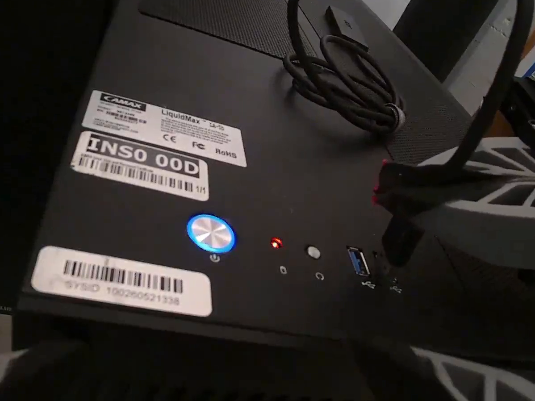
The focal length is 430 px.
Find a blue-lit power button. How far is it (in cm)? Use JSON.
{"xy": [211, 234], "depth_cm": 15.0}
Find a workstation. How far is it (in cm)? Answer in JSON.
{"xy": [139, 216], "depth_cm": 14.4}
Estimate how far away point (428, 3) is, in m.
1.495
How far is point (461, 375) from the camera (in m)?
0.083
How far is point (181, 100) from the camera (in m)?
0.209
